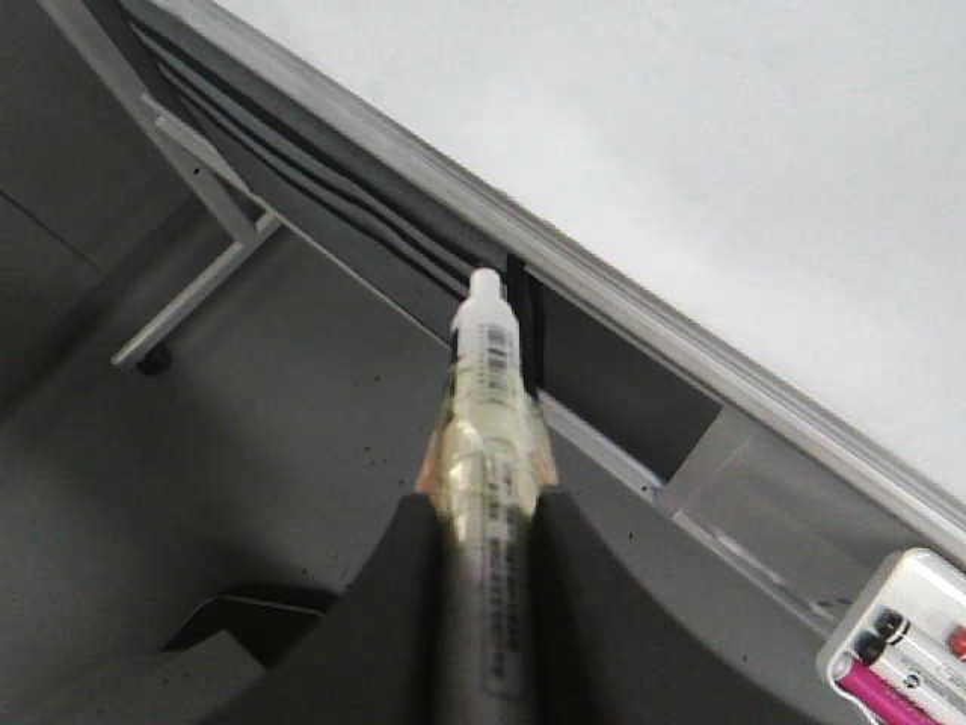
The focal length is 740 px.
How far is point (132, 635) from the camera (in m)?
1.087
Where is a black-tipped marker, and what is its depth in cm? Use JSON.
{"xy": [903, 678], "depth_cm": 36.0}
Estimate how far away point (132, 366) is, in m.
1.216
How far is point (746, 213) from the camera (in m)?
0.247
